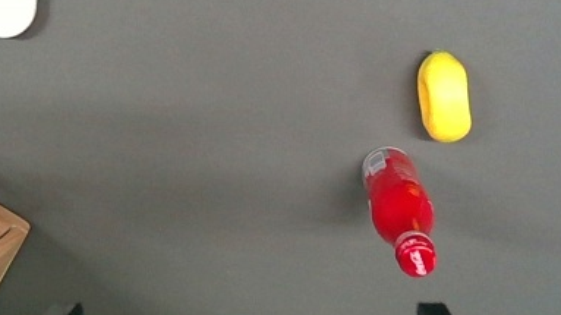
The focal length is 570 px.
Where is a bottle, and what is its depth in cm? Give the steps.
Pixel: (400, 204)
Edge pixels: (374, 225), (428, 199)
Size in pixels = √((428 - 374)² + (225 - 199)²) = 60 px
Actual size ≈ 4.9 cm
Distance = focal length × actual size / size in pixels = 570 × 4.9 / 60 = 46.5 cm
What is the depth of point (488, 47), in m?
0.541
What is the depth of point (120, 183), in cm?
59.2
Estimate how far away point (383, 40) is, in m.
0.543
